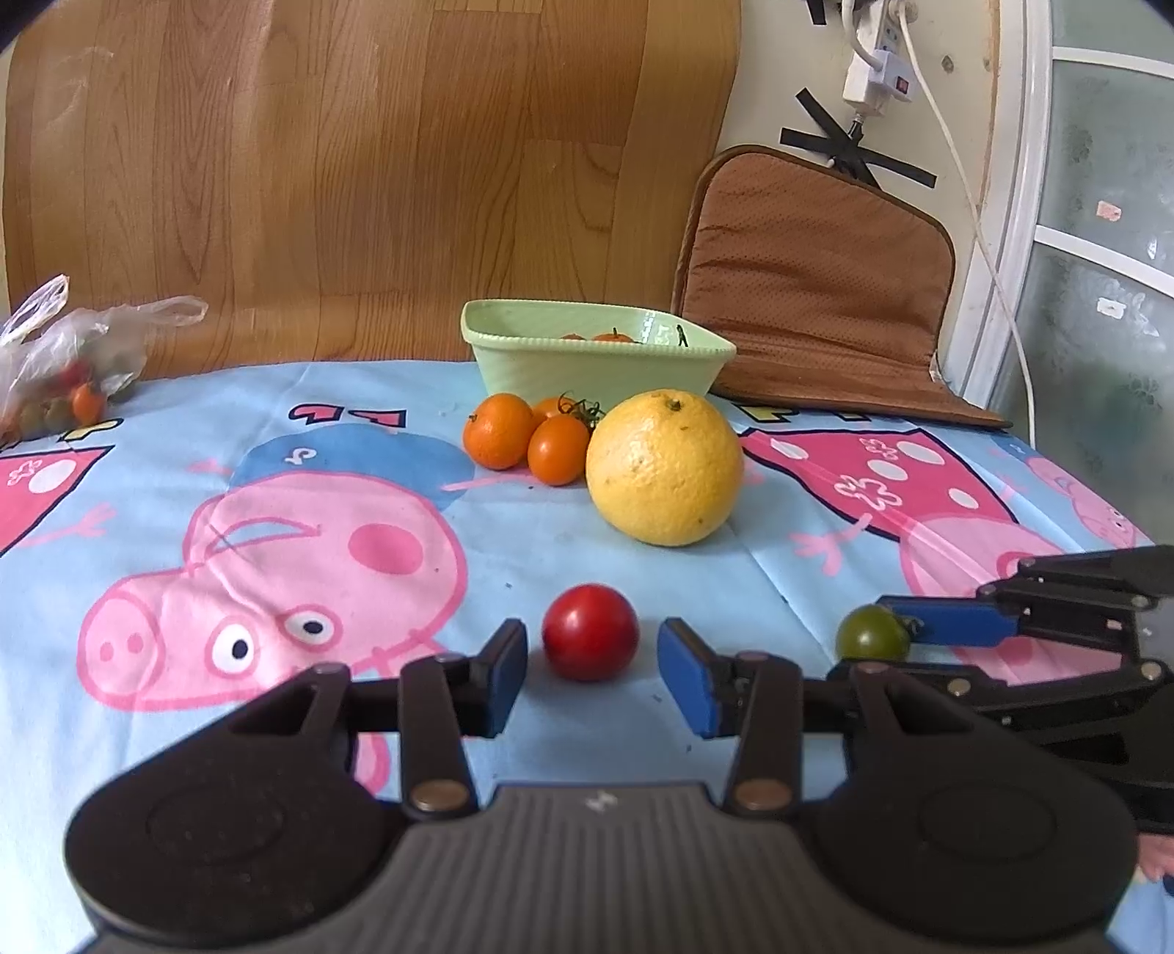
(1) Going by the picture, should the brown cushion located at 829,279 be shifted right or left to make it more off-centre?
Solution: right
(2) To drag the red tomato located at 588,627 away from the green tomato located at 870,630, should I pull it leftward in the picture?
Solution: yes
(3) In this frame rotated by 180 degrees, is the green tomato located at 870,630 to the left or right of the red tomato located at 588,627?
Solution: left
